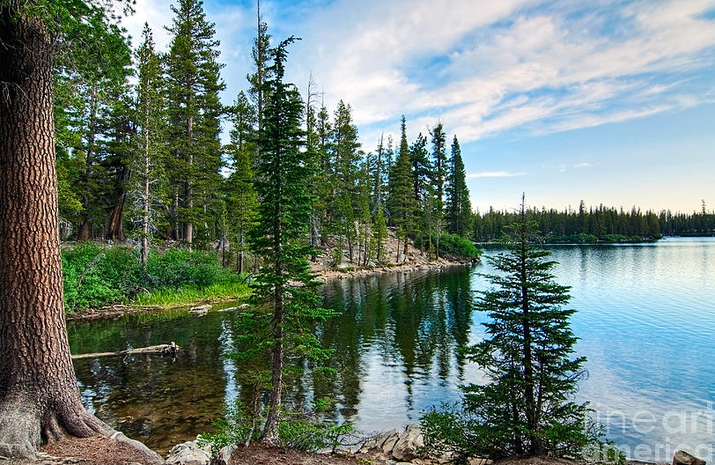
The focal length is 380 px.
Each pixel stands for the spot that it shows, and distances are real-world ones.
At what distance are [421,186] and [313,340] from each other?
62.5 metres

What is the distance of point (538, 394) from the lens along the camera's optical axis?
256 inches

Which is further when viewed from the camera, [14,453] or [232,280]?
[232,280]

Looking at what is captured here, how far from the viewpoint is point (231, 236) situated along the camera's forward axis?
31.0 m

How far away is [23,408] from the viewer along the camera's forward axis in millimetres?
5499

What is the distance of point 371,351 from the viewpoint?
15.7 metres

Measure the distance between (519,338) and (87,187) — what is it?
109 feet

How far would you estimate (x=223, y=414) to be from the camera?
9.40m

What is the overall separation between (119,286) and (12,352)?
19.1m

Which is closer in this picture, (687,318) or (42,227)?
(42,227)

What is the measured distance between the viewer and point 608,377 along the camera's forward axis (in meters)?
13.1

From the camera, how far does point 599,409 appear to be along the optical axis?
1074 centimetres

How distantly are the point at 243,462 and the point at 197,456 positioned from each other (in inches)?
87.5

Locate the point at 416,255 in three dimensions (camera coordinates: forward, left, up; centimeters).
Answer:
(5920, -892, -359)

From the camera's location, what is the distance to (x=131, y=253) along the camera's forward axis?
24.9m

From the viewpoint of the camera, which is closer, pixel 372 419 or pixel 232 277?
pixel 372 419

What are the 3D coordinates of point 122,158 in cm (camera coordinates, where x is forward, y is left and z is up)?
(2961, 1834, 573)

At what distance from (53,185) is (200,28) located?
107 feet

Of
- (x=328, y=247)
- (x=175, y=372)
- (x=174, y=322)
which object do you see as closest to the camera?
(x=175, y=372)

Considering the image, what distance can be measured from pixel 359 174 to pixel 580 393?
48571 mm

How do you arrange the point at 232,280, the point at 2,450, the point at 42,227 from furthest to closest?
the point at 232,280 → the point at 42,227 → the point at 2,450

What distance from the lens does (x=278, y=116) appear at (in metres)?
6.24

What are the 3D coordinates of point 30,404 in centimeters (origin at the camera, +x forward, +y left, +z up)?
(558, 486, -256)
